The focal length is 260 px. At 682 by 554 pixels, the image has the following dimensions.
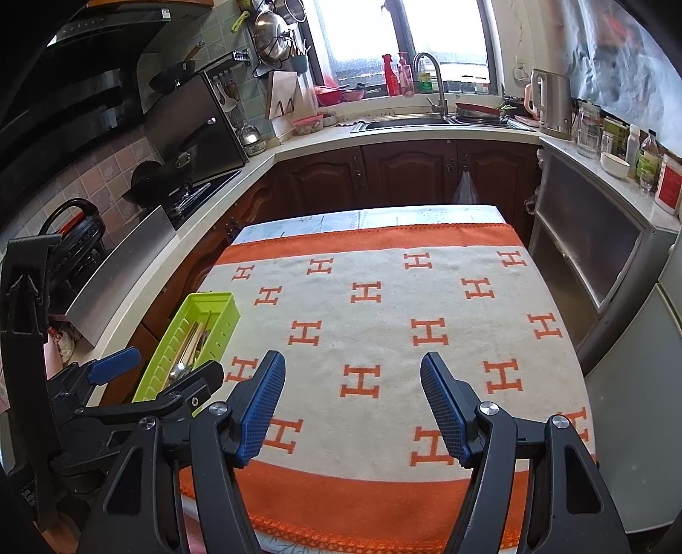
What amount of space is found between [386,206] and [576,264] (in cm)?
76.8

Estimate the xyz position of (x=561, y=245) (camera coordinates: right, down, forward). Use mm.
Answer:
(728, -165, 688)

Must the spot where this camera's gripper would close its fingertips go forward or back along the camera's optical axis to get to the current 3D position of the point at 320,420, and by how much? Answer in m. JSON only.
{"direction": "forward", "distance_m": 0.144}

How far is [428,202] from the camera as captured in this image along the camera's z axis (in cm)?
100.0

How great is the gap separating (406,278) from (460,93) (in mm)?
1368

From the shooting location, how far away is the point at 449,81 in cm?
102.8

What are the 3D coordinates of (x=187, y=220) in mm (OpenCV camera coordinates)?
(-446, -196, 585)

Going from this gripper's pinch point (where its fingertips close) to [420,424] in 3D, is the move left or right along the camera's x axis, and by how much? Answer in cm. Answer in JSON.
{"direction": "right", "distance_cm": 7.2}

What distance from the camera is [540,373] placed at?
0.249 metres

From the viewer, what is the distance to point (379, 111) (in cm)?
118.8

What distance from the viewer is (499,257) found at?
40.4cm

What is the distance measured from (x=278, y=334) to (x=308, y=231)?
0.945 feet

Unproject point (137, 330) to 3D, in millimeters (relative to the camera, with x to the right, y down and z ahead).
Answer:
(-425, 74, 381)

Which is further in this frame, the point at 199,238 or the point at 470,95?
the point at 470,95

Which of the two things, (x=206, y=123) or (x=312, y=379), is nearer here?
(x=312, y=379)

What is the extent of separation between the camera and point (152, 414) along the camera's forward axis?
0.083 m

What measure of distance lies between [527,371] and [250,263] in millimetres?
536

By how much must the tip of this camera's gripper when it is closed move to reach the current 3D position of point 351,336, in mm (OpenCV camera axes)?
(-3, 24, 222)

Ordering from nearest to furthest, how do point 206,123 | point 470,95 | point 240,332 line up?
point 240,332 < point 206,123 < point 470,95

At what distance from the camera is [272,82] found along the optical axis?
792 millimetres

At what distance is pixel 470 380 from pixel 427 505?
0.496 feet

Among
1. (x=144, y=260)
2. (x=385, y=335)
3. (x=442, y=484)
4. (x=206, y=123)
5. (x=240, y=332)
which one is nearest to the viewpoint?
(x=442, y=484)

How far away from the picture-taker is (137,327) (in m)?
0.384

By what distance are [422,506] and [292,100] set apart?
151.6 cm

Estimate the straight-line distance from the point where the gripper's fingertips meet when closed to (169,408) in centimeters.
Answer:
9.6

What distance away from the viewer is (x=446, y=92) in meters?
1.051
